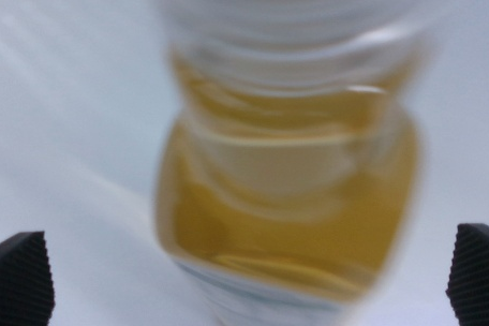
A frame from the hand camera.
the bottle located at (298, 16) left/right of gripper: Right.
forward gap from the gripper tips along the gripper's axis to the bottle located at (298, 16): 21 centimetres.
